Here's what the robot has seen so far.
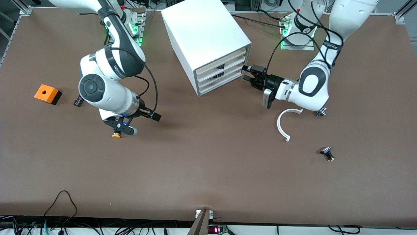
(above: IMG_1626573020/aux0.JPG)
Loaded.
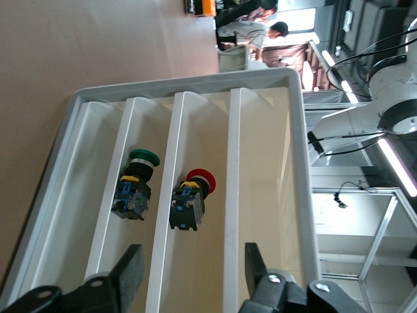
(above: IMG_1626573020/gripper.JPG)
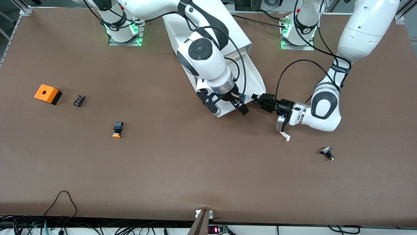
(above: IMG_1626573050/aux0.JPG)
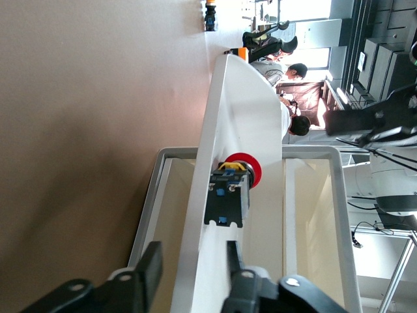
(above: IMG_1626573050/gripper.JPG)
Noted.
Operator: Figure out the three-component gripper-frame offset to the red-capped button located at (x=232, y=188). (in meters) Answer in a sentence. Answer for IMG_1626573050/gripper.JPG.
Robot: In the end effector's own frame, reaching the red-capped button located at (x=232, y=188) takes a move of 0.027 m to the right, 0.038 m up and 0.029 m forward.
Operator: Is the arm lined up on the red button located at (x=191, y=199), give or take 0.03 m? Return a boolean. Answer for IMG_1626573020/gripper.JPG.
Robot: true
